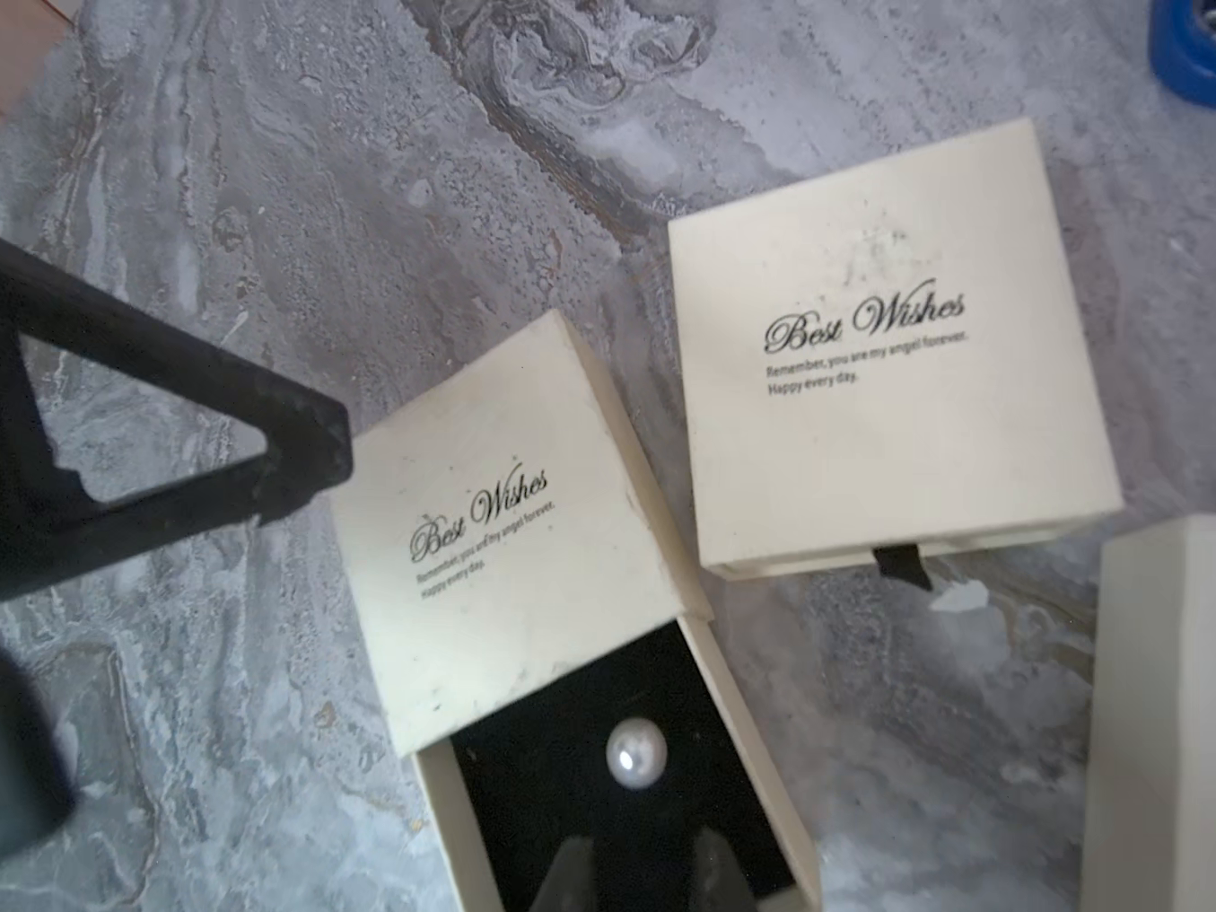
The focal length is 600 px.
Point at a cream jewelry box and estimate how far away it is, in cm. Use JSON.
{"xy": [895, 409], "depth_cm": 12.3}
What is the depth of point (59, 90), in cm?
30.5
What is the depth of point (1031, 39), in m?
0.163
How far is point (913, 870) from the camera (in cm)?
14.0
